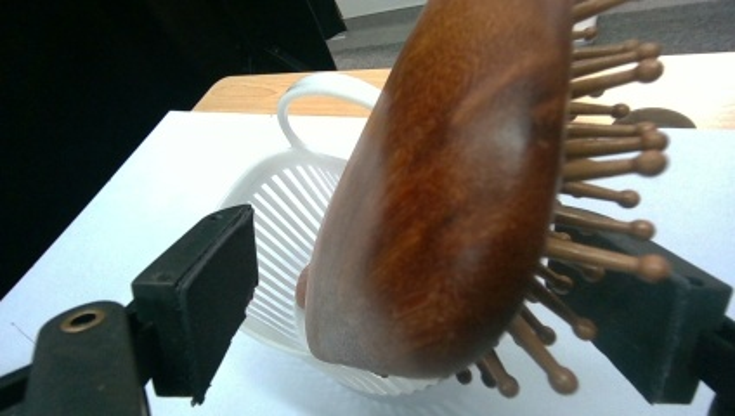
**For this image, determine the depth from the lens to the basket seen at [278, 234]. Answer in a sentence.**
The estimated depth of the basket seen at [278, 234] from the camera is 236 mm.

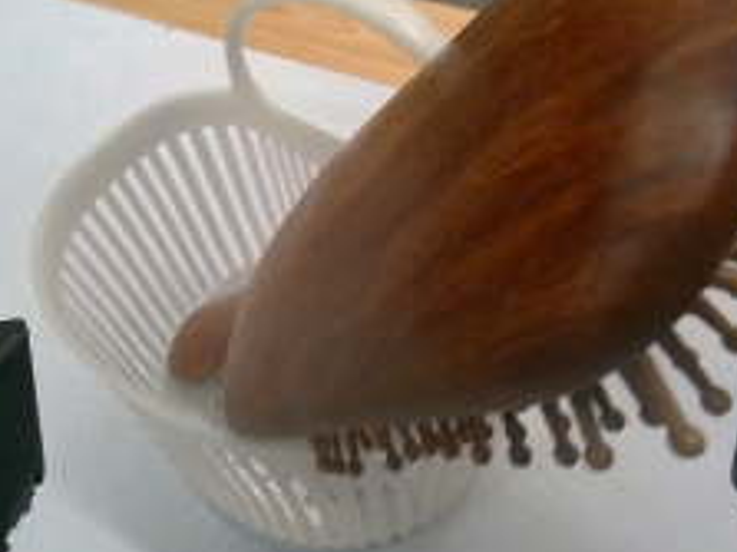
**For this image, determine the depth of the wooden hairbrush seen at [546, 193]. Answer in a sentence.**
The estimated depth of the wooden hairbrush seen at [546, 193] from the camera is 66 mm.

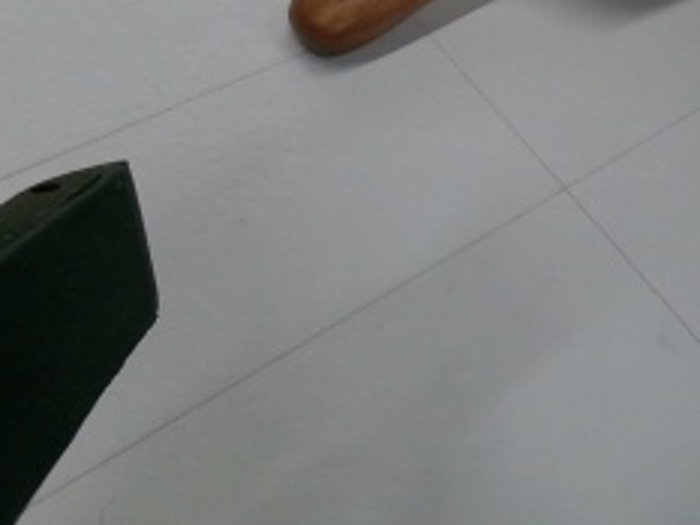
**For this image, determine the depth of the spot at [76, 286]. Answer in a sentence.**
The estimated depth of the spot at [76, 286] from the camera is 80 mm.

